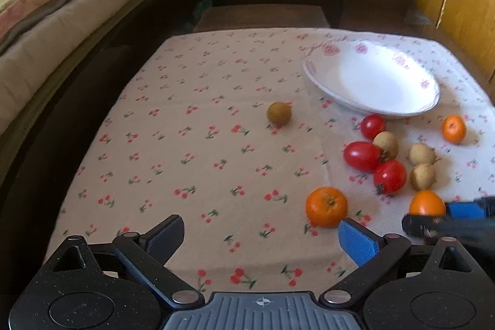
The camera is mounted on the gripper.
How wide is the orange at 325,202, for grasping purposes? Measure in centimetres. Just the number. 3.4
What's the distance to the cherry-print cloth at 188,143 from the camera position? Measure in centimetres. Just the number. 26.5
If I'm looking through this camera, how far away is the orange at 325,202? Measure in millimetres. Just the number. 196
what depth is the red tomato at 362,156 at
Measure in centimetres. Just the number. 22.8
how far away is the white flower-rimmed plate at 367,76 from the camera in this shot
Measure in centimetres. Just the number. 33.4
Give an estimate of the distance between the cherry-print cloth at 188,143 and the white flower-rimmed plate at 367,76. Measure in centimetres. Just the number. 26.1
